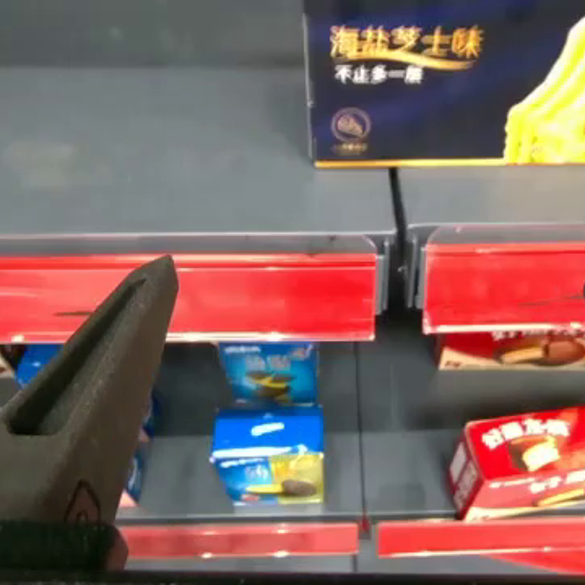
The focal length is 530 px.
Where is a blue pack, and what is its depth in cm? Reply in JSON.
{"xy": [268, 439], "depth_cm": 46.4}
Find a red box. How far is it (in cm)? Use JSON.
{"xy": [546, 460], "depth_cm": 47.7}
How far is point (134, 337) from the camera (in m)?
0.096
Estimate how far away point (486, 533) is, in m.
0.557
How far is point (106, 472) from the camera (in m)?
0.085
